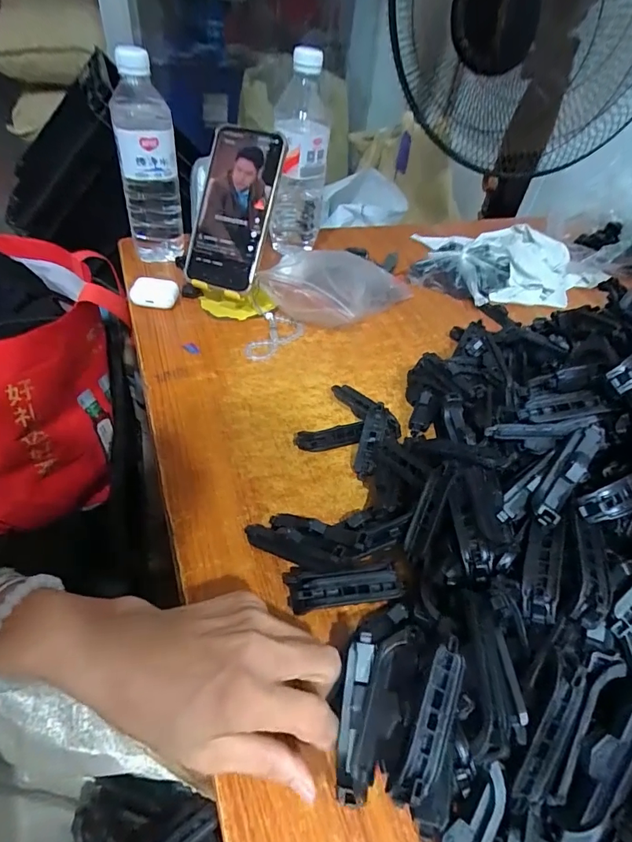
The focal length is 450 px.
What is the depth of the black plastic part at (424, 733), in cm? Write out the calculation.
Edge pixels: (452, 640), (401, 802)
Actual size ≈ 8.1 cm
Size in pixels = √((452 − 401)² + (802 − 640)²) = 170 px
Distance = focal length × actual size / size in pixels = 450 × 8.1 / 170 = 21.4 cm
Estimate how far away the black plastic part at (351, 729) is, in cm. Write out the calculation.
Edge pixels: (359, 634), (351, 805)
Actual size ≈ 8.8 cm
Size in pixels = √((359 − 351)² + (805 − 634)²) = 171 px
Distance = focal length × actual size / size in pixels = 450 × 8.8 / 171 = 23.2 cm
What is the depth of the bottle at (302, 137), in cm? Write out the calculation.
Edge pixels: (304, 46), (294, 250)
Actual size ≈ 25.8 cm
Size in pixels = √((304 − 294)² + (250 − 46)²) = 204 px
Distance = focal length × actual size / size in pixels = 450 × 25.8 / 204 = 56.9 cm
